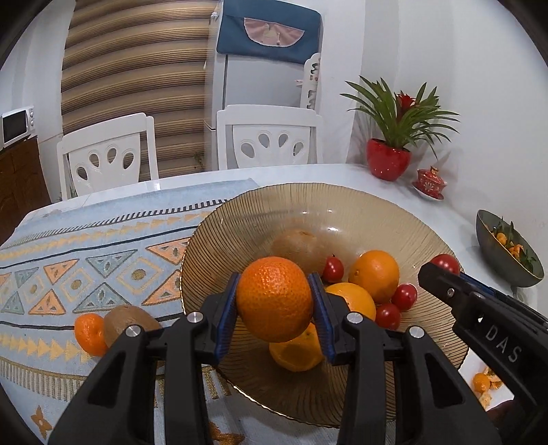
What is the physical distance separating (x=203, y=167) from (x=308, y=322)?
67.83 inches

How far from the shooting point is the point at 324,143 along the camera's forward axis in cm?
78.1

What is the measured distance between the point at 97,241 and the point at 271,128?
56.9cm

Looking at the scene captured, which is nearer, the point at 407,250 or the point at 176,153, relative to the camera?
the point at 407,250

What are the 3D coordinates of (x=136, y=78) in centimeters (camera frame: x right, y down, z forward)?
(-103.3, -109.7, 103.2)

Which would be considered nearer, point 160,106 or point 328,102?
point 328,102

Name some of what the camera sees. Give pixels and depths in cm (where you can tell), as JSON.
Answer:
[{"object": "orange", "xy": [274, 297], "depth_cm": 8.8}, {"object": "kiwi", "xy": [128, 323]}, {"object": "bowl", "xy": [394, 212], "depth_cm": 24.6}]

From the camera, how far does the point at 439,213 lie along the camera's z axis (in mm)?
455

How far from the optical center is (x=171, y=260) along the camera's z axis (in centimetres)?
23.1

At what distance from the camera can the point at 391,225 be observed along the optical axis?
0.801ft

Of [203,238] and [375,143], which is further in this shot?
[375,143]

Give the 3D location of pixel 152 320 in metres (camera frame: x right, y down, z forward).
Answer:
(-0.096, 0.074, 0.135)

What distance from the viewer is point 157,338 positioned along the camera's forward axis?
0.06 meters

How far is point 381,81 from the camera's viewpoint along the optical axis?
0.55 metres

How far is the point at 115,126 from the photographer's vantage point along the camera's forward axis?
0.45 meters

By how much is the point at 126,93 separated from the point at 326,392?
185.8 cm

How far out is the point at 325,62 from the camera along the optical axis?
0.64m

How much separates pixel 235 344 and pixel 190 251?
0.08m
